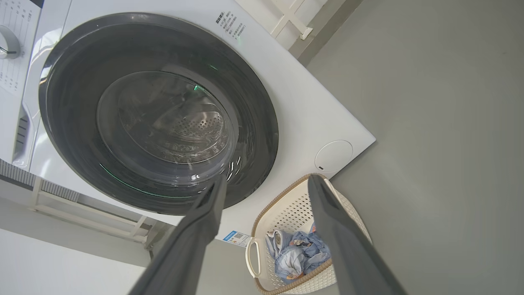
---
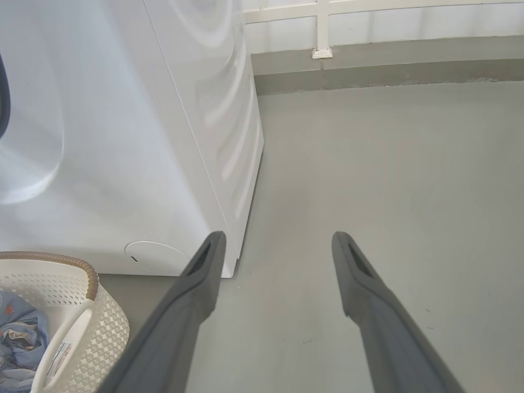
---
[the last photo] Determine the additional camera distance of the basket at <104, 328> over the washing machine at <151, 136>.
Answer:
0.101 m.
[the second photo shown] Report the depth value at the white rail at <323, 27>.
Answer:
0.899 m.
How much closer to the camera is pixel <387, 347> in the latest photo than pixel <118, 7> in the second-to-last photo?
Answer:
0.248 m.
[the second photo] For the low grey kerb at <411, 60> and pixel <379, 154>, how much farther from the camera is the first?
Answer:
0.219 m.
